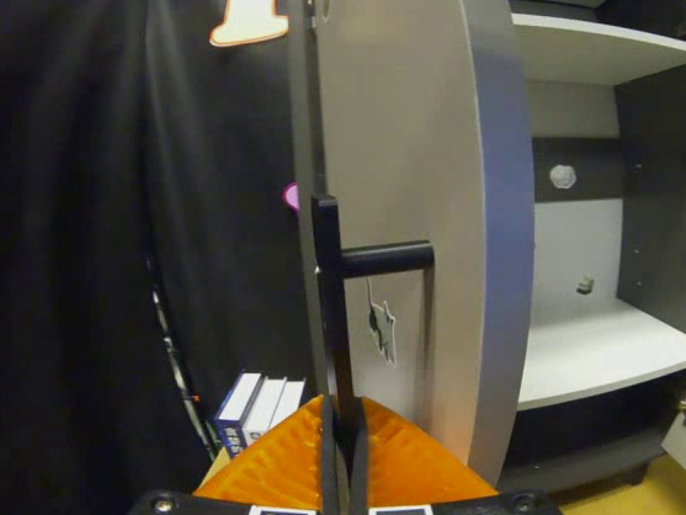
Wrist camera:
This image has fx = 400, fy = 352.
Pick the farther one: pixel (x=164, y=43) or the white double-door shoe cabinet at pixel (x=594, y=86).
It's pixel (x=164, y=43).
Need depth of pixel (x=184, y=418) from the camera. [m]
0.770 m.
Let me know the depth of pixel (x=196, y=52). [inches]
Its depth is about 27.1 in.
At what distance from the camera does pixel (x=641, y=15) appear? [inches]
13.9 in or so.
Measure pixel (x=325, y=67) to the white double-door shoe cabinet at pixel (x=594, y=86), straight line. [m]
They're about 0.539 m apart.
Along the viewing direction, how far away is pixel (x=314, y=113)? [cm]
Somewhere near 28.6 cm.
